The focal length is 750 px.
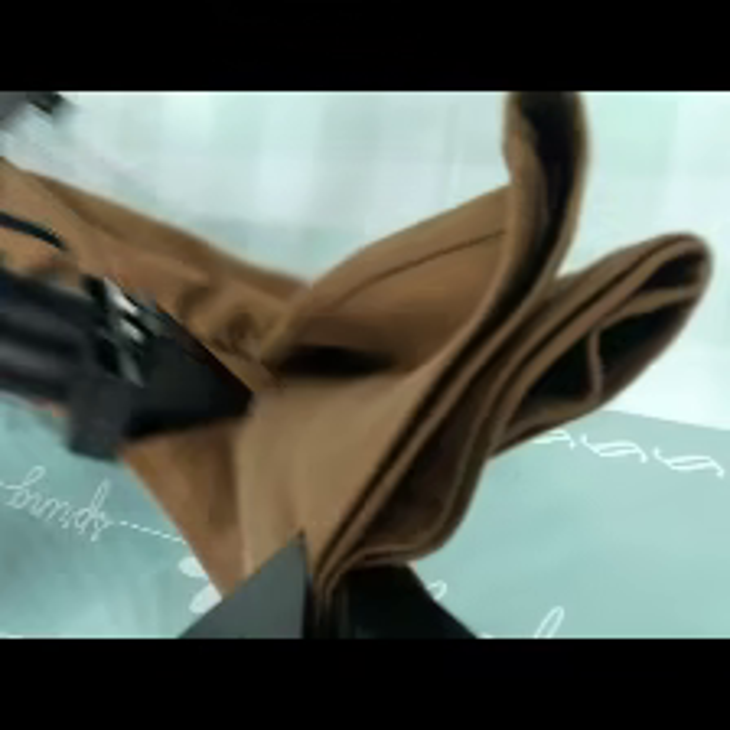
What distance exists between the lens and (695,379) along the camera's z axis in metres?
0.38

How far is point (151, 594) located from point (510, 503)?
25.9 cm

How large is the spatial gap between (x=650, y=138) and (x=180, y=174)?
0.29m

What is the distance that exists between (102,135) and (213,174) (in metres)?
0.10

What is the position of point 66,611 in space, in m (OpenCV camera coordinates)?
(-0.186, 0.153, 0.557)

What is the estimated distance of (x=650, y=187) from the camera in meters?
0.39

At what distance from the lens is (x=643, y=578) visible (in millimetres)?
388

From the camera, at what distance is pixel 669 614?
381 millimetres

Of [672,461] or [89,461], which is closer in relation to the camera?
[672,461]

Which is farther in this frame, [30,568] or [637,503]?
[30,568]

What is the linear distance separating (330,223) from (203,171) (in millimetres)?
104

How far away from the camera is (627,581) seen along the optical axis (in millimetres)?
391

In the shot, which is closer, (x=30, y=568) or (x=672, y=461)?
(x=672, y=461)

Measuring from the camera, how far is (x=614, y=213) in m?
0.39

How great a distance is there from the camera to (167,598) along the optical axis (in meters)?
0.52

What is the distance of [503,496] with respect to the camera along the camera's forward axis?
16.52 inches

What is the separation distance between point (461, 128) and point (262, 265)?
147mm

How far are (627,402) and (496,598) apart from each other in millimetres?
129

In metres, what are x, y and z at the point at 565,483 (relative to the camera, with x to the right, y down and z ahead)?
(0.135, 0.043, 0.405)

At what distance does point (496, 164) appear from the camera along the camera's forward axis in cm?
42.0

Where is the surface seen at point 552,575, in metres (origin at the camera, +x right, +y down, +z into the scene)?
(0.128, 0.093, 0.408)
